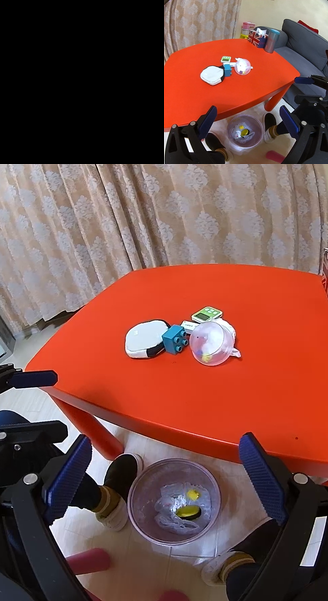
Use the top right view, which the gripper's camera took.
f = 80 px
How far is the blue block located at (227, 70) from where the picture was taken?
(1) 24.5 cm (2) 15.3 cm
1
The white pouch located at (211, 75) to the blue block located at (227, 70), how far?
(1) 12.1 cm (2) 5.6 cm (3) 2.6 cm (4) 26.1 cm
2
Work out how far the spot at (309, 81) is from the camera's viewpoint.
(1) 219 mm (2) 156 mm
2
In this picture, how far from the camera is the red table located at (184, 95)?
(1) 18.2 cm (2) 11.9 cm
1
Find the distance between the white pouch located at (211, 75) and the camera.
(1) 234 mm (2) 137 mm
1
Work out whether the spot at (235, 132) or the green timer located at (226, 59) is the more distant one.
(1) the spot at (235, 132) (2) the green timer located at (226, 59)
1
